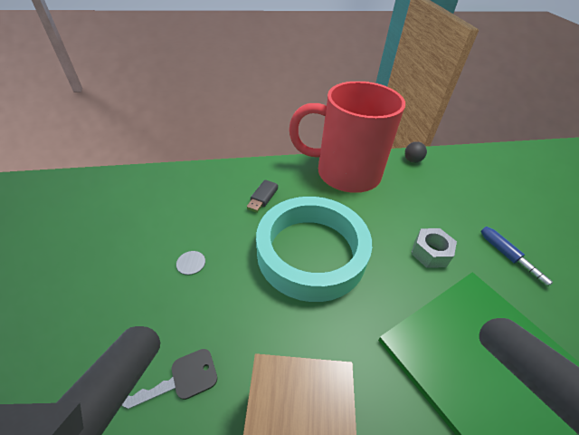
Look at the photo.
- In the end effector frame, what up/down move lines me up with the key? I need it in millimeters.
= down 85
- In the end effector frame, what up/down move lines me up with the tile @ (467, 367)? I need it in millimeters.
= down 84
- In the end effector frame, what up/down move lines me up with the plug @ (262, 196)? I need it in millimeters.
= up 23
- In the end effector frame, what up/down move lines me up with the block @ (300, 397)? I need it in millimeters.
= down 61
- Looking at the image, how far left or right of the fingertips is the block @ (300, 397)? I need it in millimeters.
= left 4
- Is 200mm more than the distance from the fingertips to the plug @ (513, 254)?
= No
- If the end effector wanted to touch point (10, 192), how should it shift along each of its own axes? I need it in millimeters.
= left 296, then up 26, then forward 238
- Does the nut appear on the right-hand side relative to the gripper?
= Yes
